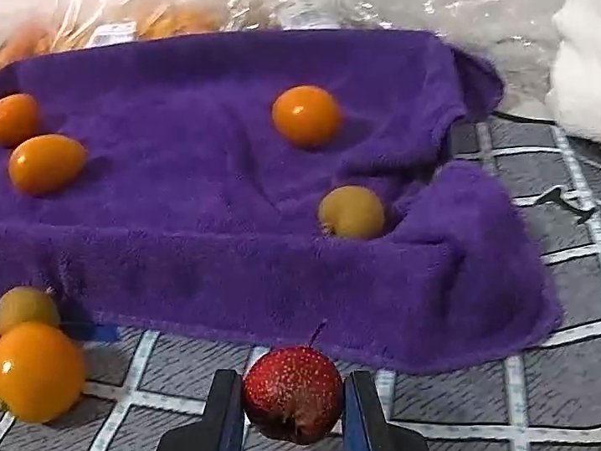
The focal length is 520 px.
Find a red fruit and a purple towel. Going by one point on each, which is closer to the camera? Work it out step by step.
Red fruit: at (293, 386), depth ≈ 10.8 cm
Purple towel: at (187, 152), depth ≈ 27.0 cm
Comparison: 10.8 < 27.0
Answer: red fruit
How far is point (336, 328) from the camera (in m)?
0.163
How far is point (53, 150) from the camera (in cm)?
24.8
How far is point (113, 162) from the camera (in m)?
0.273
